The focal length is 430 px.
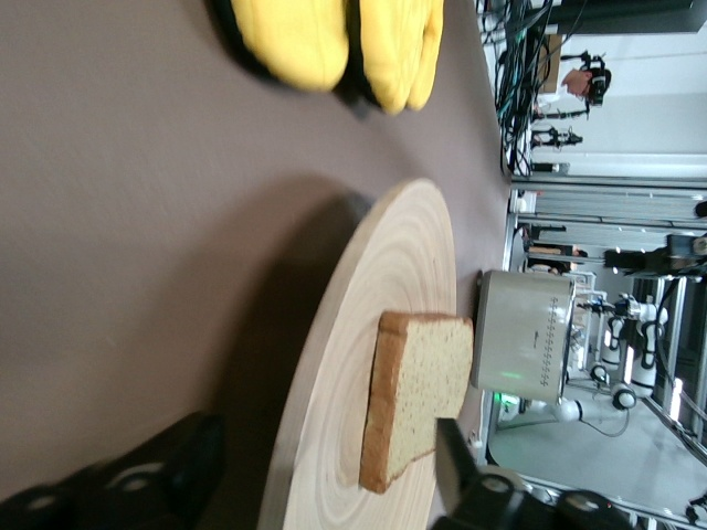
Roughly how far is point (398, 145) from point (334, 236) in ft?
0.396

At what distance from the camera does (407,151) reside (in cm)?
33.8

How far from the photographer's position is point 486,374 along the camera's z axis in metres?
0.838

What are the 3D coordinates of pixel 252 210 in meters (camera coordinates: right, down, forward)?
(-0.040, -0.023, 0.164)

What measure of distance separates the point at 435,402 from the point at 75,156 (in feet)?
0.907

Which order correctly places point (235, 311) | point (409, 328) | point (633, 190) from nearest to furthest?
point (235, 311) < point (409, 328) < point (633, 190)

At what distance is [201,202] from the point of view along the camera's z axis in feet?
0.456

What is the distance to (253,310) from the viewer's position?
17.0cm

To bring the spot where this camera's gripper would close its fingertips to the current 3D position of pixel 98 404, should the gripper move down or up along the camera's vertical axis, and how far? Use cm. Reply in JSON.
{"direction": "up", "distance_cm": 2.6}

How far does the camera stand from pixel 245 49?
146 millimetres

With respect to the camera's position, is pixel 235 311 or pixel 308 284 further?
pixel 308 284

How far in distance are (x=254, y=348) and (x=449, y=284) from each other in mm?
226

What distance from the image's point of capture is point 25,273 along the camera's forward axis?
0.093m

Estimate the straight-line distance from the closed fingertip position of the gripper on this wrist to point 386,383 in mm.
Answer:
97

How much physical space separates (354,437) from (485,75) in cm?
61.4

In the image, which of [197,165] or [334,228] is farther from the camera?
[334,228]

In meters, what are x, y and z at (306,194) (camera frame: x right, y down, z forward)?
(-0.023, -0.035, 0.199)

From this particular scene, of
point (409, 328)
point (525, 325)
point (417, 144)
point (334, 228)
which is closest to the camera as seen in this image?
point (334, 228)

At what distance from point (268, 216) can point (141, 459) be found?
9.6 centimetres

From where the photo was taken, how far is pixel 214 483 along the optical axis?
0.477 feet

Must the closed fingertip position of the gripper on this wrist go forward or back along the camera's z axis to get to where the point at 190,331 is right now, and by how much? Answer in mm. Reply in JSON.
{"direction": "back", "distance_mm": 24}

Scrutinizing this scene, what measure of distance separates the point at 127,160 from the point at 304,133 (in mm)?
94

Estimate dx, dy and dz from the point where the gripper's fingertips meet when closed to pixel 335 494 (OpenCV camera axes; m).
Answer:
(-0.001, 0.058, 0.064)

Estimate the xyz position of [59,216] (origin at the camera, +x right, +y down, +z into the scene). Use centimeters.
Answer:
(-6.9, -1.2, 9.8)

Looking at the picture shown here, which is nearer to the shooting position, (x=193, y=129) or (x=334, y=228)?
(x=193, y=129)

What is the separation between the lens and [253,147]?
16.1cm

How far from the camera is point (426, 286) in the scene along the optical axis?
1.063 ft
